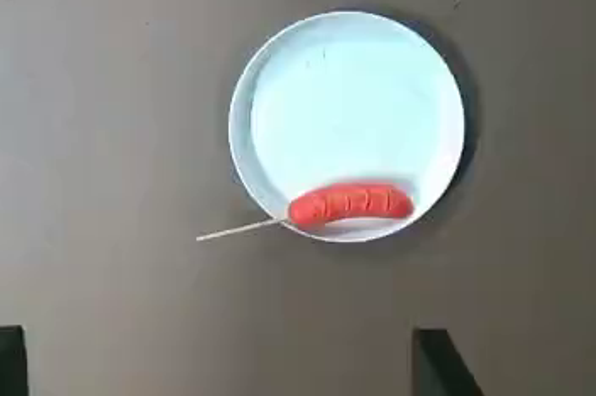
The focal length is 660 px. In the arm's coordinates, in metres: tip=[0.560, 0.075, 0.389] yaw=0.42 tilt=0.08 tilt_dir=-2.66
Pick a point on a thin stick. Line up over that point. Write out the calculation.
Thin stick: pixel (275, 220)
Spot straight below the gripper: (289, 115)
Offset right in the image ~ -0.011 m
Offset up in the image ~ -0.086 m
Image right, in the arm's axes = (cos(yaw), sin(yaw)) = (cos(0.42), sin(0.42)) = (0.913, 0.408)
Image up, in the arm's axes = (-sin(yaw), cos(yaw)) = (-0.408, 0.913)
Move = offset right * image right + offset up * image up = -0.011 * (0.913, 0.408) + (-0.086) * (-0.408, 0.913) = (0.025, -0.083) m
New position = tip + move = (0.560, 0.075) + (0.025, -0.083) = (0.585, -0.008) m
Distance to move = sqrt(0.025**2 + (-0.083)**2) = 0.087 m
Lined up before moving (within 0.02 m)? 0.087 >= 0.02, so no
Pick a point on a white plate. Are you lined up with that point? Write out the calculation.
White plate: pixel (346, 97)
Spot straight below the gripper: (289, 115)
Offset right in the image ~ 0.046 m
Offset up in the image ~ 0.015 m
Image right, in the arm's axes = (cos(yaw), sin(yaw)) = (cos(0.42), sin(0.42)) = (0.913, 0.408)
Image up, in the arm's axes = (-sin(yaw), cos(yaw)) = (-0.408, 0.913)
Move = offset right * image right + offset up * image up = 0.046 * (0.913, 0.408) + 0.015 * (-0.408, 0.913) = (0.036, 0.032) m
New position = tip + move = (0.560, 0.075) + (0.036, 0.032) = (0.596, 0.107) m
Distance to move = sqrt(0.036**2 + 0.032**2) = 0.048 m
Lined up (within 0.02 m)? 0.048 >= 0.02, so no
